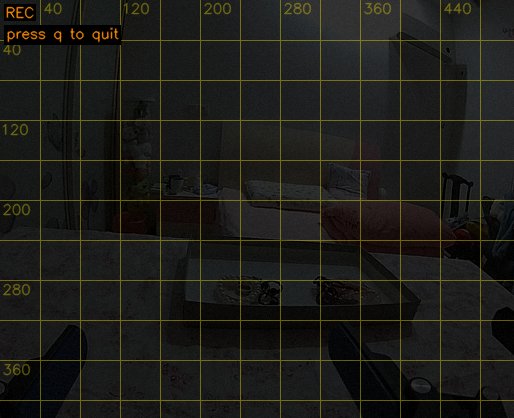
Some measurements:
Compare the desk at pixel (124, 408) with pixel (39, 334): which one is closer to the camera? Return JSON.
{"value": "desk at pixel (124, 408)"}

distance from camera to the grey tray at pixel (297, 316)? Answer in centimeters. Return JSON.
{"value_cm": 31.7}

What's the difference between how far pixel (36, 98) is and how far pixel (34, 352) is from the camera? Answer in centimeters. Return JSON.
{"value_cm": 78.0}

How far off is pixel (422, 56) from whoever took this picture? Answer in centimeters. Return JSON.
{"value_cm": 249.5}

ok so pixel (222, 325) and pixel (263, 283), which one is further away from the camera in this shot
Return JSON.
{"value": "pixel (263, 283)"}

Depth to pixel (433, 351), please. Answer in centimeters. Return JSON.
{"value_cm": 29.8}

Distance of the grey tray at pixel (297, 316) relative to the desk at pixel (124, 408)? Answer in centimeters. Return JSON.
{"value_cm": 21.0}

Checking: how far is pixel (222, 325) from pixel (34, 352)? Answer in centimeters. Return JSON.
{"value_cm": 20.9}

